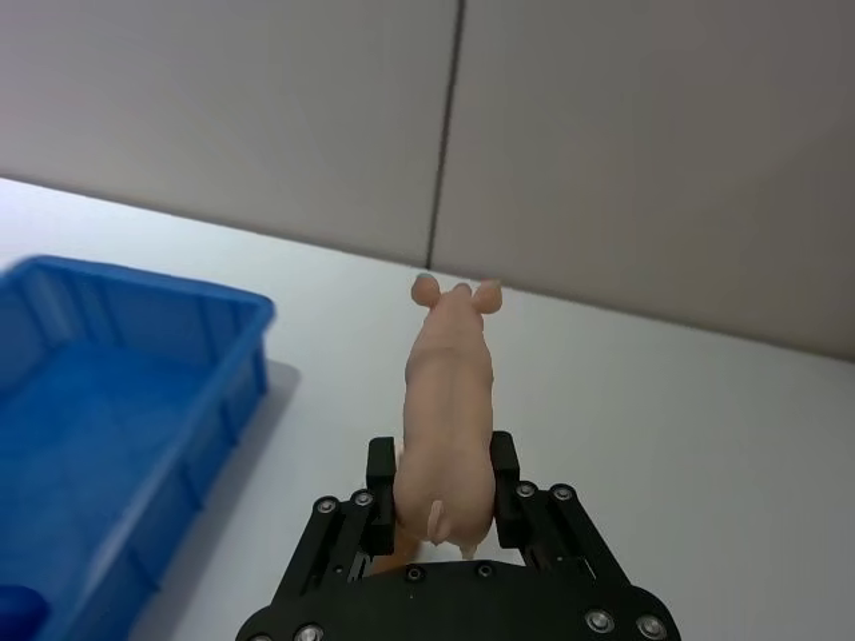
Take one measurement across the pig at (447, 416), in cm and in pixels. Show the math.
Physical size ≈ 2.7 cm
Endpoints: (404, 414), (492, 420)
Apparent size = √((492 - 404)² + (420 - 414)²) = 88 px
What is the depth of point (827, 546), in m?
0.333
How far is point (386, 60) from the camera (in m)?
0.415
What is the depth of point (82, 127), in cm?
52.0
